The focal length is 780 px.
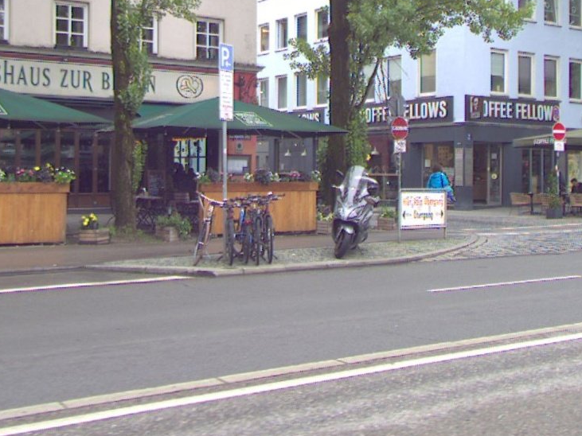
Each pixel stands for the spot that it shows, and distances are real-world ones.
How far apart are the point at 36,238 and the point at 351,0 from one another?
940 cm

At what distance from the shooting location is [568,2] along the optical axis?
3862cm

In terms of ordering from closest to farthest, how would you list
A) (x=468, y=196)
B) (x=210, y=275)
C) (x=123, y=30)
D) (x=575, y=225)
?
(x=210, y=275)
(x=123, y=30)
(x=575, y=225)
(x=468, y=196)

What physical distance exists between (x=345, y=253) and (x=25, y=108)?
6746mm

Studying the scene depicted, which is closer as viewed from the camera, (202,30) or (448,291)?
(448,291)

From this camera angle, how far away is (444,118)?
32.2 m

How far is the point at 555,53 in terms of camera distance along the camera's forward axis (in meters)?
35.1

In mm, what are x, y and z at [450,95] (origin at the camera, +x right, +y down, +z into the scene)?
(6317, -4744, 31993)

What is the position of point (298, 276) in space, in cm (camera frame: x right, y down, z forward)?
(9, 78, 1113)

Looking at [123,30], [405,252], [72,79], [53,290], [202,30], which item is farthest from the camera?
[202,30]

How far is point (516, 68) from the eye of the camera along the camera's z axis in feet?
111

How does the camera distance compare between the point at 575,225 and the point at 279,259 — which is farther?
the point at 575,225

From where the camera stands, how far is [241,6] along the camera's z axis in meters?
25.5

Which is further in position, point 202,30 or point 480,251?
point 202,30

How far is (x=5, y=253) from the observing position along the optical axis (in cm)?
1455

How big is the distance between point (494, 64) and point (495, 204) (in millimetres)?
6094

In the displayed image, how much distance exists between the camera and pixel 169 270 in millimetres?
11651

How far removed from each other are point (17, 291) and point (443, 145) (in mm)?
26463

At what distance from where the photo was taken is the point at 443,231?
17.7 m

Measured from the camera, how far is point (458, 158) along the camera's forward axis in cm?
3174

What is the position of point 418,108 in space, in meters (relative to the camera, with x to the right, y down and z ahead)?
(5.28, -4.43, 33.29)

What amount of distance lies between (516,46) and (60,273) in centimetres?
2691

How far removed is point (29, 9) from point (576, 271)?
16.1m
